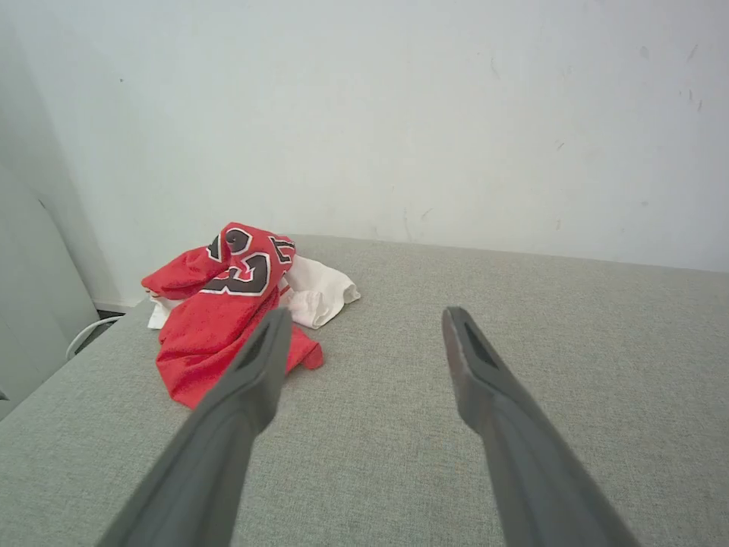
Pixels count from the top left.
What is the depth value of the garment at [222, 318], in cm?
Depth: 31.9 cm.
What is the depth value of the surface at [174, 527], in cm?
Depth: 5.3 cm.
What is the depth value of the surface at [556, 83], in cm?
Depth: 53.7 cm.
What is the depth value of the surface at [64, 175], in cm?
Depth: 83.5 cm.
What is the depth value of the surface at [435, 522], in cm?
Depth: 20.9 cm.
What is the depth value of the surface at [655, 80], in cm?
Depth: 50.4 cm.
